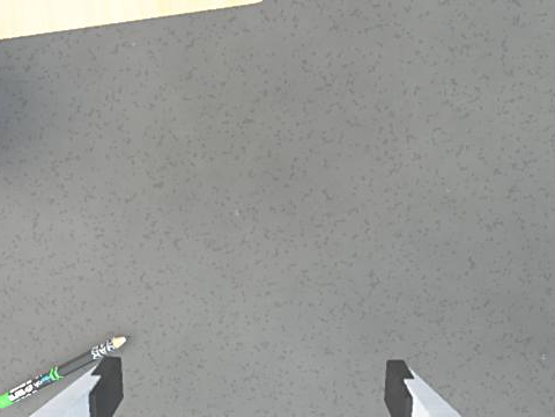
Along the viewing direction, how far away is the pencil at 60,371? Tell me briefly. Somewhere near 10.3 in.
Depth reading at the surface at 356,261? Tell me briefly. I'd say 9.9 in.
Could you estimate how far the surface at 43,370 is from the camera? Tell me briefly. Approximately 10.6 in.
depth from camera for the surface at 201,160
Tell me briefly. I'd estimate 9.8 in.
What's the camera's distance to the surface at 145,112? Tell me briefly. Its depth is about 9.8 in.
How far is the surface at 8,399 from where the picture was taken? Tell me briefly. 10.4 in.
